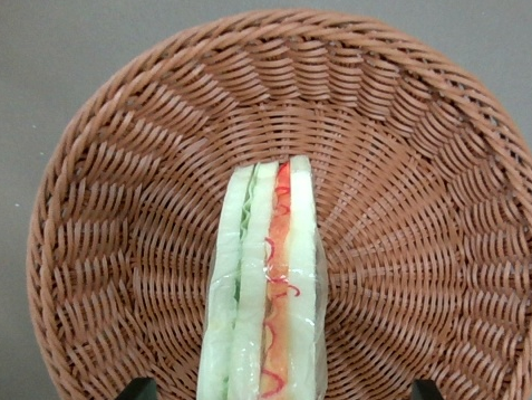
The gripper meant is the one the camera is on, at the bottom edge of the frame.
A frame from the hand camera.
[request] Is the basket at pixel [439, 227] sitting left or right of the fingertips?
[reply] For the basket at pixel [439, 227], it's right.
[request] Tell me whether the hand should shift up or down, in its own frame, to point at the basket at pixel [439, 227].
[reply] Move up.
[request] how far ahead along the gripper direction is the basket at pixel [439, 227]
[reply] That'd be 11.6 cm.
